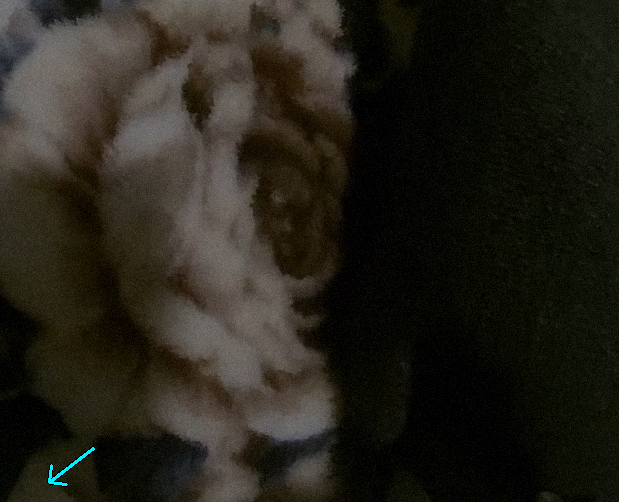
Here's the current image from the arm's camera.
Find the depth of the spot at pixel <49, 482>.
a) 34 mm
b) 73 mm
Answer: b
